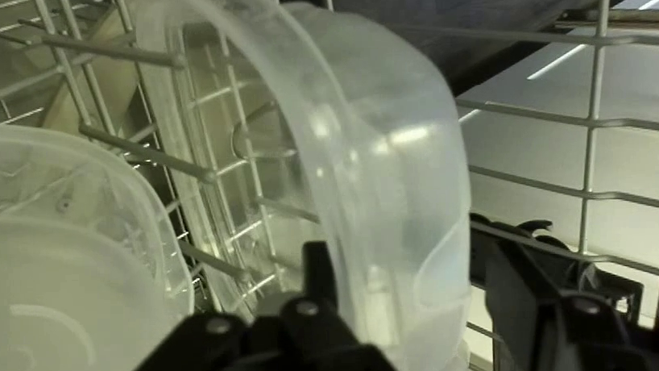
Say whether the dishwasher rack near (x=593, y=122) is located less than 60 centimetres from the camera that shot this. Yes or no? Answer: yes
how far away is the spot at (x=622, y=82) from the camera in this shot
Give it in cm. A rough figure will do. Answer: 114 centimetres.
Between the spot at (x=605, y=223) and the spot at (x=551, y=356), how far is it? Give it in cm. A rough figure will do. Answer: My estimate is 69 centimetres.
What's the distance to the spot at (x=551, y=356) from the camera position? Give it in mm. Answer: 132 millimetres.
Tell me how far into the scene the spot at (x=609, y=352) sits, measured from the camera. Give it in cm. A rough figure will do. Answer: 10 centimetres, roughly.
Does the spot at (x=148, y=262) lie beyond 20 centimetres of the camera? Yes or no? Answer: no
